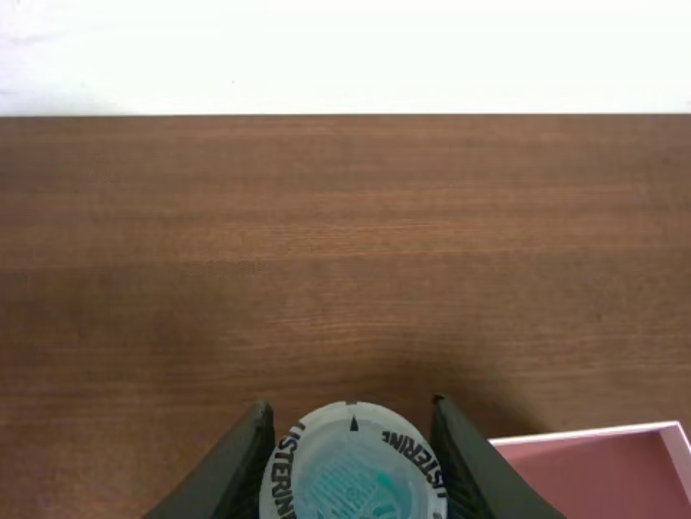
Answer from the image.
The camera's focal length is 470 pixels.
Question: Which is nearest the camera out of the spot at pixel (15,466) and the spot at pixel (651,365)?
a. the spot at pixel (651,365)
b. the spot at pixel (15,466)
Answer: b

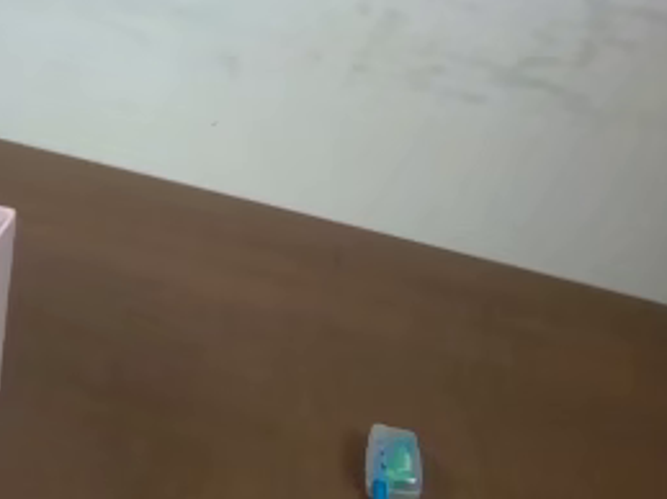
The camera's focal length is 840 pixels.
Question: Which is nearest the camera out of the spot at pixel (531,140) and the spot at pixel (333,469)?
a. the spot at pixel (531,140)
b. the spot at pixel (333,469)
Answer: b

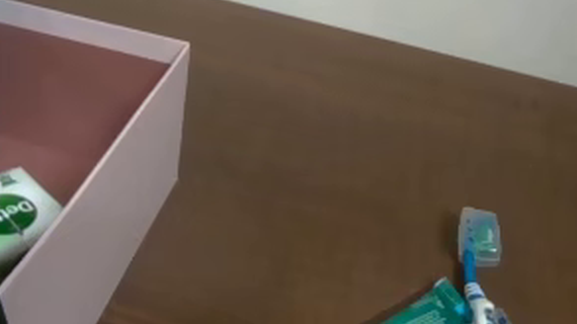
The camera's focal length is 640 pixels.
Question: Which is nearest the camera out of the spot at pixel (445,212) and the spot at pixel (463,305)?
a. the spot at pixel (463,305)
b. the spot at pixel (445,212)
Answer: a

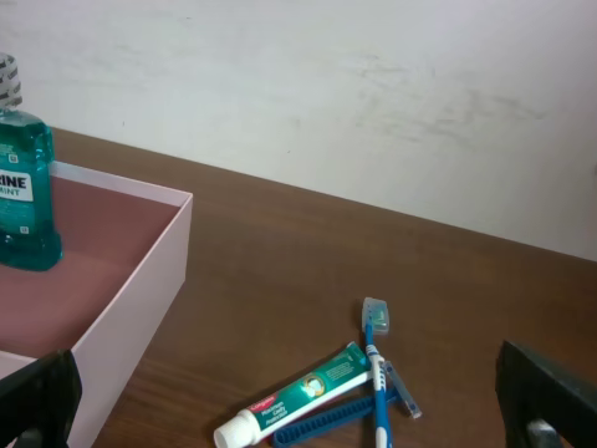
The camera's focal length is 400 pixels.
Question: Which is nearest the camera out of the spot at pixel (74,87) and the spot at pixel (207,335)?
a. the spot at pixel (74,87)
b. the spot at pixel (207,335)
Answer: b

